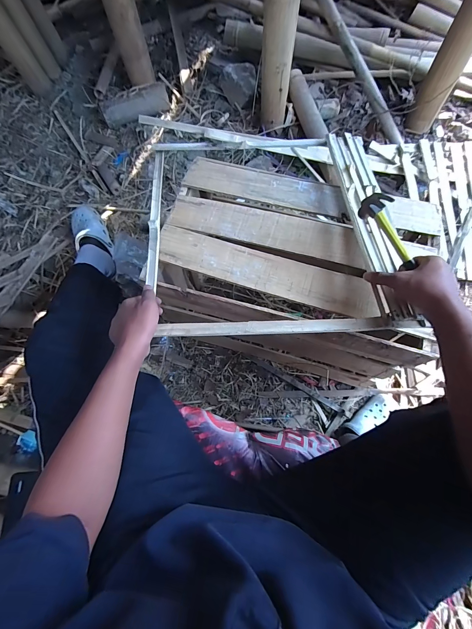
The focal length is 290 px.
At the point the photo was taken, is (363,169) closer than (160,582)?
No

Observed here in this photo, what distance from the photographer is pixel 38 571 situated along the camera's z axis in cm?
28.1

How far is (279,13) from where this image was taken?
2.564 feet

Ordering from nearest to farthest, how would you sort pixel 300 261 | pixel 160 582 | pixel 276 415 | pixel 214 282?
1. pixel 160 582
2. pixel 300 261
3. pixel 276 415
4. pixel 214 282

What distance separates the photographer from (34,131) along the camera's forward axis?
115.2 cm

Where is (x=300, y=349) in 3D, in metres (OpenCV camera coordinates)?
(0.193, 0.106, 0.864)

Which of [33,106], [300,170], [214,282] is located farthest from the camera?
[33,106]

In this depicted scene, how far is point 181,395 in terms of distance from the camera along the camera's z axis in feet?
2.782

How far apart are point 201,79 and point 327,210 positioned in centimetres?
98.5

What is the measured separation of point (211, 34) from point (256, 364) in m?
1.478

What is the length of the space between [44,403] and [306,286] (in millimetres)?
540

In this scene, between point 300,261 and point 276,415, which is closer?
point 300,261

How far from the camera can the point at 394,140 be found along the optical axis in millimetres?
1035

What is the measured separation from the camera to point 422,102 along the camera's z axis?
1.013m

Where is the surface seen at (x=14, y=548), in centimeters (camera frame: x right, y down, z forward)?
(-22.3, 23.5, 28.9)

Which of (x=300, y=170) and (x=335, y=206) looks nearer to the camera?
(x=335, y=206)

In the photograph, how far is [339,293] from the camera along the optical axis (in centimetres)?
56.8

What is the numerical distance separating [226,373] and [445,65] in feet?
3.965

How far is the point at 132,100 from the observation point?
3.515 ft

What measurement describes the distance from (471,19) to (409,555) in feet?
4.352

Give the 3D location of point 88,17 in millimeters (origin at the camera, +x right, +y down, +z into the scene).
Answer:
(-688, -1379, 1336)

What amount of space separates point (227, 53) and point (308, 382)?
1425mm

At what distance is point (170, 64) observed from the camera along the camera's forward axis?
1.187 metres
